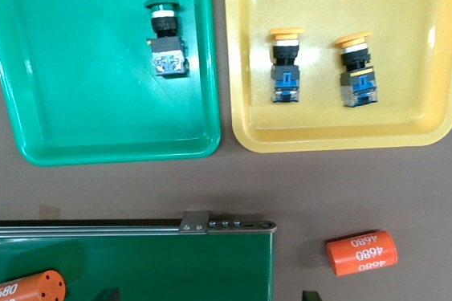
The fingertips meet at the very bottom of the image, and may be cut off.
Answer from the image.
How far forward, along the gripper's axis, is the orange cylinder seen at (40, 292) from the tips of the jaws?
Something like 7.1 in.
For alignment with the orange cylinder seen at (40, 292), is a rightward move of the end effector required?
no
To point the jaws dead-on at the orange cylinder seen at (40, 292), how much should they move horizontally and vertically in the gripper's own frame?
Move 8.2 in left and 3.3 in down.
